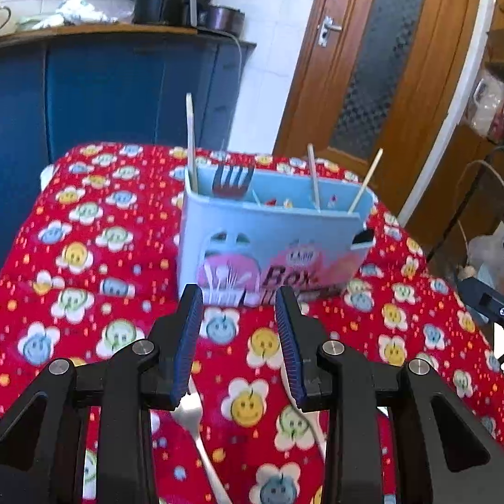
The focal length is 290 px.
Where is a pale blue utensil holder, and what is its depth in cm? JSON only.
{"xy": [230, 245], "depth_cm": 22.1}
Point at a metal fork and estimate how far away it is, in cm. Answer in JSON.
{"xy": [190, 411], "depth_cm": 17.1}
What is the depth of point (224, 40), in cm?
112.3
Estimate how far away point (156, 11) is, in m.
0.926
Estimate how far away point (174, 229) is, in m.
0.328
